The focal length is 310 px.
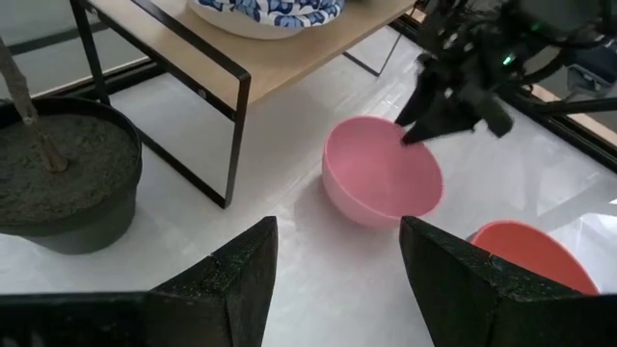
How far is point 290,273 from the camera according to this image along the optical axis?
324 millimetres

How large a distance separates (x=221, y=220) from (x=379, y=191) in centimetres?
20.7

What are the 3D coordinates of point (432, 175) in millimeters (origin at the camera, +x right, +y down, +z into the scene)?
(147, -1, 378)

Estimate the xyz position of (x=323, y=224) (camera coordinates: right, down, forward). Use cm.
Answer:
(1.4, 5.6, 37.1)

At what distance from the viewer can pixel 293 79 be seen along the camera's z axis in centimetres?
28.3

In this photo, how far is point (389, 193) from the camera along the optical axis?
41.4 cm

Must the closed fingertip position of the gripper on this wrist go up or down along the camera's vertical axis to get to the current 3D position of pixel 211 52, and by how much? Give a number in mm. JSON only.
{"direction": "up", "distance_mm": 105}

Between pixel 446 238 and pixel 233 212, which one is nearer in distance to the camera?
pixel 446 238

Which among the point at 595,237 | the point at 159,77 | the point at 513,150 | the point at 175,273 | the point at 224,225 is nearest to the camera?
the point at 175,273

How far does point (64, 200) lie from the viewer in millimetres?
217

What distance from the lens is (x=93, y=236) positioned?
25.3 cm

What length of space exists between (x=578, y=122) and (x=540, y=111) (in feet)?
0.362

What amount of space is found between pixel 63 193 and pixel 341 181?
0.950 feet

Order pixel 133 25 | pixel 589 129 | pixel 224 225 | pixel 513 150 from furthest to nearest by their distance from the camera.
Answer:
pixel 589 129 → pixel 513 150 → pixel 224 225 → pixel 133 25

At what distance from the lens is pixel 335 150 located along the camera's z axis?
1.300 ft

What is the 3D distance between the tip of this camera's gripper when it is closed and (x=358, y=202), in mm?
222

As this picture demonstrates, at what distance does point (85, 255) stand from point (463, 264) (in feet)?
1.038

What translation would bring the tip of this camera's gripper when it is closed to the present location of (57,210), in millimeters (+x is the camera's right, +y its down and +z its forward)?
(-184, 4, 103)

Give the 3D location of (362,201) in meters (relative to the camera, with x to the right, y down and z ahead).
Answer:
(0.067, 0.033, 0.406)

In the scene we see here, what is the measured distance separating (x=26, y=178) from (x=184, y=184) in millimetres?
141

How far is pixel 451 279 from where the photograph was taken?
0.075 metres

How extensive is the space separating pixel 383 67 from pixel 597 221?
46.2cm

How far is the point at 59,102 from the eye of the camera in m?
0.252

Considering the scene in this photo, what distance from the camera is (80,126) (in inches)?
10.00

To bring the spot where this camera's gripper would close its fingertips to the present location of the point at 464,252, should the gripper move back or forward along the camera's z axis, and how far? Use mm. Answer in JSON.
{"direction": "back", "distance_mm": 33}

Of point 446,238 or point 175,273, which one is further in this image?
point 175,273

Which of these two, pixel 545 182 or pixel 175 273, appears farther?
pixel 545 182
